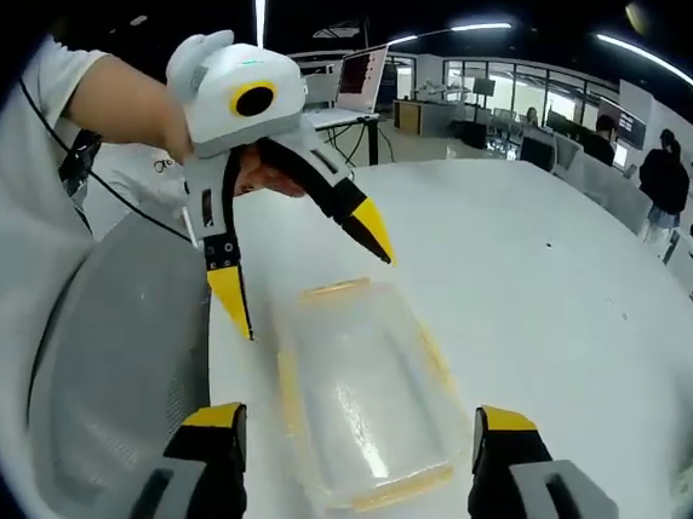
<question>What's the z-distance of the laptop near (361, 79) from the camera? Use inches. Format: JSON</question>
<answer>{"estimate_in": 27.1}</answer>
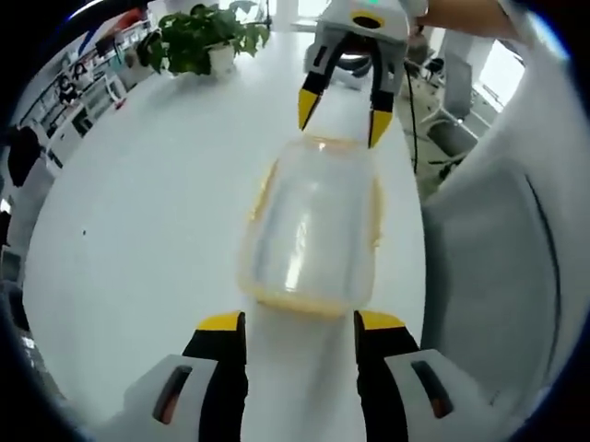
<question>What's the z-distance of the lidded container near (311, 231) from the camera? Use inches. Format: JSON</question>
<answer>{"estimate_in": 9.4}</answer>
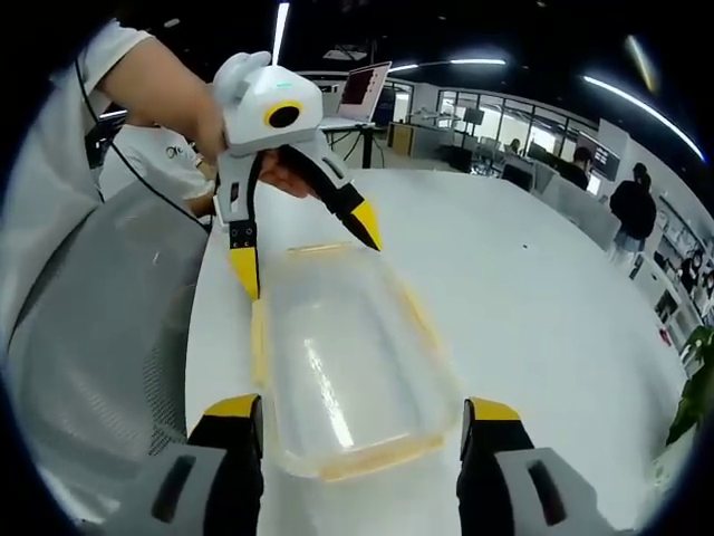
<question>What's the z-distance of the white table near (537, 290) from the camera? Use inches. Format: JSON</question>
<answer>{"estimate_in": 12.0}</answer>
